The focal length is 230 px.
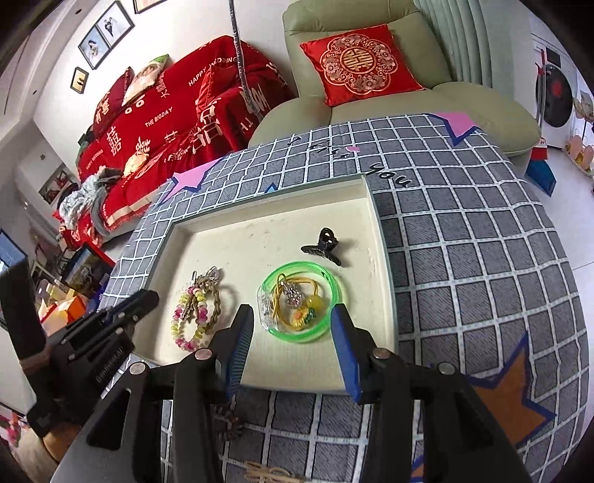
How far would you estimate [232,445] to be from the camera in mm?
146

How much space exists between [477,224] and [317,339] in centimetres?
20.6

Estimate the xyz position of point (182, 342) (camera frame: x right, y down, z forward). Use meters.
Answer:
(-0.121, 0.098, 0.220)

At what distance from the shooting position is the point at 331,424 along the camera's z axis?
0.139 m

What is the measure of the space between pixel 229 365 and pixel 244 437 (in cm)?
14.6

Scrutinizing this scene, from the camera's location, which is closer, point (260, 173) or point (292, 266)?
point (292, 266)

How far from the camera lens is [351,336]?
0.088 meters

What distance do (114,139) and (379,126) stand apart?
219.9 cm

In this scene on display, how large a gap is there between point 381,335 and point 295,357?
7.4 centimetres

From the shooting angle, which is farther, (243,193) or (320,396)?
(243,193)

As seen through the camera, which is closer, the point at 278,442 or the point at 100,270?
the point at 278,442

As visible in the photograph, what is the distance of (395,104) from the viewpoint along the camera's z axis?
0.590 metres

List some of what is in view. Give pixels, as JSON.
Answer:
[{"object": "pink-yellow bead bracelet", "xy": [185, 327]}, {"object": "braided rope bracelet", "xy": [217, 304]}, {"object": "green bangle", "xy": [300, 301]}, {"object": "cream tray", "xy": [382, 268]}, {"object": "brown hair tie", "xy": [228, 424]}]

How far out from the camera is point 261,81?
0.968m

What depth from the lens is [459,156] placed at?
243 mm

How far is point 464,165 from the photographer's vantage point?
231 mm

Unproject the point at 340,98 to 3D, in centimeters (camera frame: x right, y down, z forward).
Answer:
(19.4, -60.2, 72.0)

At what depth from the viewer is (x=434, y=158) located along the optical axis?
0.841 feet
